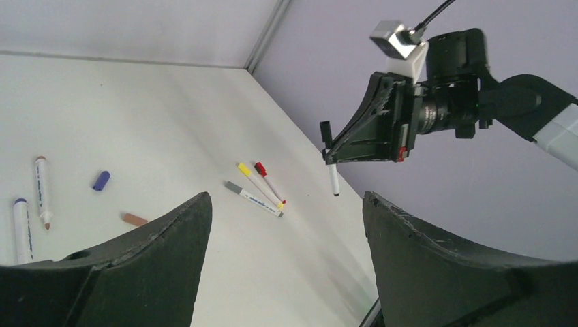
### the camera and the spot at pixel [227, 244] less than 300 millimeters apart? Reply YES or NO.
NO

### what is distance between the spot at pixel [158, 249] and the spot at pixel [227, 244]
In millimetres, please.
Around 397 millimeters

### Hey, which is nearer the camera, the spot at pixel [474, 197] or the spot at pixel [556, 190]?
The spot at pixel [556, 190]

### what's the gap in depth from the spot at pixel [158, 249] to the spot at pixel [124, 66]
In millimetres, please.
Around 538 millimeters

